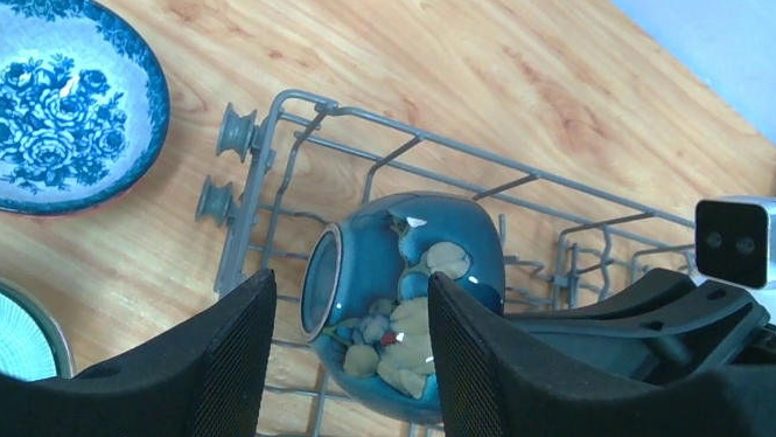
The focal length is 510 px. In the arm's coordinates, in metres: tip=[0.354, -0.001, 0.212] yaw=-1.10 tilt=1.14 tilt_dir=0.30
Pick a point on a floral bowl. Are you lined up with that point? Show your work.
Floral bowl: at (26, 97)
Spot straight below the gripper: (244, 311)
Offset right in the image ~ -0.134 m
Offset up in the image ~ 0.110 m
Image right, in the arm's axes = (cos(yaw), sin(yaw)) = (cos(-1.10), sin(-1.10)) = (0.454, -0.891)
Image up, in the arm's axes = (-sin(yaw), cos(yaw)) = (0.891, 0.454)
Move = offset right * image right + offset up * image up = -0.134 * (0.454, -0.891) + 0.110 * (0.891, 0.454) = (0.037, 0.169) m
New position = tip + move = (0.354, -0.001) + (0.037, 0.169) = (0.391, 0.168) m
Length of the move = sqrt(0.037**2 + 0.169**2) = 0.173 m
Lined up (within 0.02 m)? 0.173 >= 0.02, so no
